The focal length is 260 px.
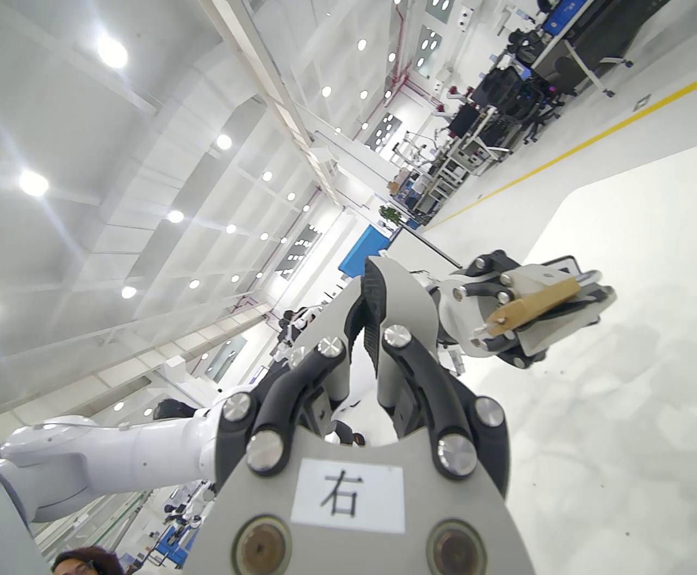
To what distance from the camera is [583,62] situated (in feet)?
7.396

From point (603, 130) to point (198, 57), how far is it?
413.1 cm

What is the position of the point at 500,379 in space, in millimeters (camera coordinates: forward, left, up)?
(400, -232, -167)

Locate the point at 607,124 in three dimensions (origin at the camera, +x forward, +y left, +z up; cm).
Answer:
(199.3, -209.7, 121.9)

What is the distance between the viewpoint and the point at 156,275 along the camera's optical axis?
4.281m

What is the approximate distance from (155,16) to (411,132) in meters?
5.787

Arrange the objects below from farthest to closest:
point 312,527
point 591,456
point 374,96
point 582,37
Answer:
point 374,96 → point 582,37 → point 591,456 → point 312,527

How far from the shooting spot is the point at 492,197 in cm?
370.5

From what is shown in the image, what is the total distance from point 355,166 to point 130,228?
13.627 feet

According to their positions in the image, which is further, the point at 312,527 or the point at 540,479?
the point at 540,479

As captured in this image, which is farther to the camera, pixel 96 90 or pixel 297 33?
pixel 297 33

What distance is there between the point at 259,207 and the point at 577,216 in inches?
236.30

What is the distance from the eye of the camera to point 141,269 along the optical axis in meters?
4.058

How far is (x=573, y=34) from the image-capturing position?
2.146 metres

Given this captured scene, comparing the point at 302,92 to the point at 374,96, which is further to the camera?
the point at 374,96

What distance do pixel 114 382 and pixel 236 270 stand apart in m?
3.233

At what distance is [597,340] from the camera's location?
294 millimetres

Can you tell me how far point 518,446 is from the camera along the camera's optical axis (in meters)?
0.302

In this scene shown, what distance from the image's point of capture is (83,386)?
380.2cm

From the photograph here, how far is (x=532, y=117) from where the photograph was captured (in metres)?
3.618

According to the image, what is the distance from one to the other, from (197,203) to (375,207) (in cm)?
417.3

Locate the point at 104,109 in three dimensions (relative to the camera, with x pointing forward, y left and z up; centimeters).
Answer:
(235.0, 249.4, 163.1)

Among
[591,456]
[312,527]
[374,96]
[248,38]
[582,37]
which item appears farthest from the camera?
[374,96]
